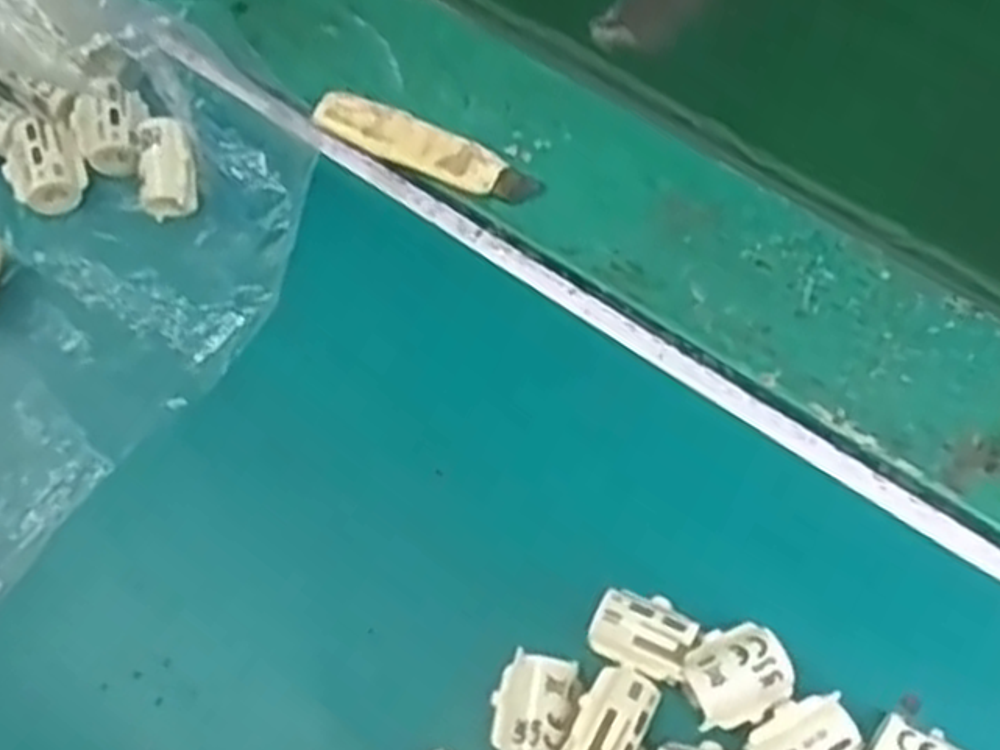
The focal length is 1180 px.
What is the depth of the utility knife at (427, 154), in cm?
30.3
